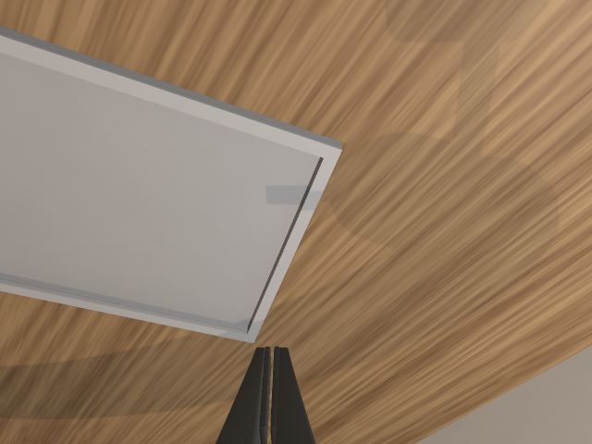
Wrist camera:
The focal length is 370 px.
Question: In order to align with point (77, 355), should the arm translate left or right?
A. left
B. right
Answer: A. left

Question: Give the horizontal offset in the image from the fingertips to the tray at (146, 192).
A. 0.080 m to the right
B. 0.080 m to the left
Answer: B. 0.080 m to the left

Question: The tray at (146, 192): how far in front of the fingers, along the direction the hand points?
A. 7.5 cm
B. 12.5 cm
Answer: B. 12.5 cm

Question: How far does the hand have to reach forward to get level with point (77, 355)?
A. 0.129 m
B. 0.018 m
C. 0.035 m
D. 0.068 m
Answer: A. 0.129 m

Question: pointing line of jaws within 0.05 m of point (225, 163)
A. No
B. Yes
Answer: B. Yes

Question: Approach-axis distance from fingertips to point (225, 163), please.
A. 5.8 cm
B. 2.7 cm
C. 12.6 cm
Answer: C. 12.6 cm

